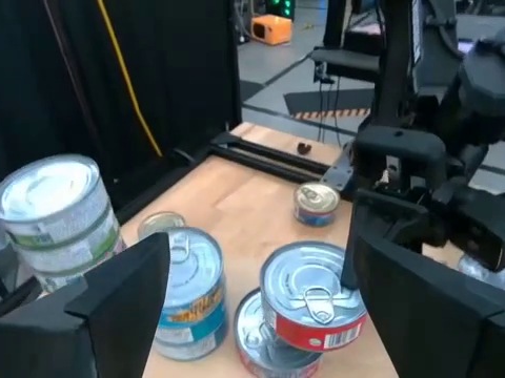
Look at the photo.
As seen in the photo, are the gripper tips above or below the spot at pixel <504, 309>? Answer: Above.
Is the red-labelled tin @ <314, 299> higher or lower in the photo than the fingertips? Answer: Lower.
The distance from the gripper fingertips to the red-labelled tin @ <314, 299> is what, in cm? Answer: 16.8 cm.
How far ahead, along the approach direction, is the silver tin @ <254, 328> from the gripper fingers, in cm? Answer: 14.8 cm.
